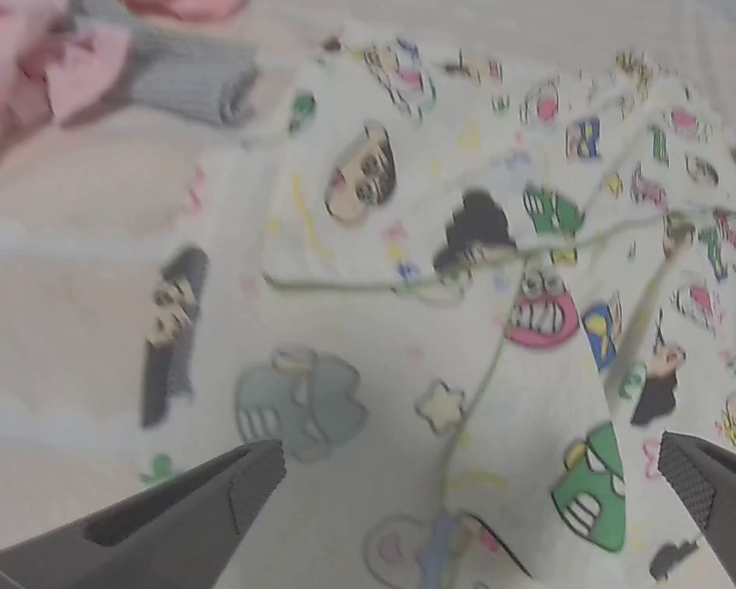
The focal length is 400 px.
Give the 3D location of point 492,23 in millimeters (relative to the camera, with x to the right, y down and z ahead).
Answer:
(119, -286, 349)

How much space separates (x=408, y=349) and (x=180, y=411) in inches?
3.49

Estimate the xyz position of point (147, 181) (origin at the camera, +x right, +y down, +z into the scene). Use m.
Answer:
(-0.109, -0.051, 0.185)

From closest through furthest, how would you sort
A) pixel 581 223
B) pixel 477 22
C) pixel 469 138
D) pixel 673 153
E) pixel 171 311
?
pixel 171 311
pixel 581 223
pixel 469 138
pixel 673 153
pixel 477 22

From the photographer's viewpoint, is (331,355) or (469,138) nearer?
(331,355)

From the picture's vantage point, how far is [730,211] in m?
0.250

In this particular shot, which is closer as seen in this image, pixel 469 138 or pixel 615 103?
pixel 469 138

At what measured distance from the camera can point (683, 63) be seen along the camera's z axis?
0.453 m

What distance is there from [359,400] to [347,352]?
0.020 metres

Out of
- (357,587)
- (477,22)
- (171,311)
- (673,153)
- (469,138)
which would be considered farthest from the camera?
(477,22)

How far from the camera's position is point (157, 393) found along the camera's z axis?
0.140 m

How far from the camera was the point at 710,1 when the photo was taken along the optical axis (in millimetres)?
722

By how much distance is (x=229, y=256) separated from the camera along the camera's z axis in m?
0.166

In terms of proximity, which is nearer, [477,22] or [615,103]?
[615,103]

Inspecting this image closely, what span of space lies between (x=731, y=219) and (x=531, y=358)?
265 millimetres

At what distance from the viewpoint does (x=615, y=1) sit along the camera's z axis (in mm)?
553

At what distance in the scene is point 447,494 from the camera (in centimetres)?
13.9

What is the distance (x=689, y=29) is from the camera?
0.496 m

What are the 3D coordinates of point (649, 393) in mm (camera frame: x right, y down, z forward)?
(137, 54, 166)

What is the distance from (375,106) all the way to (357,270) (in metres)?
0.088

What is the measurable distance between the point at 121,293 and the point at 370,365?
4.13 inches

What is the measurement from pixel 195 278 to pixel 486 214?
0.141 meters

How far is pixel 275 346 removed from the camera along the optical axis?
6.12 inches
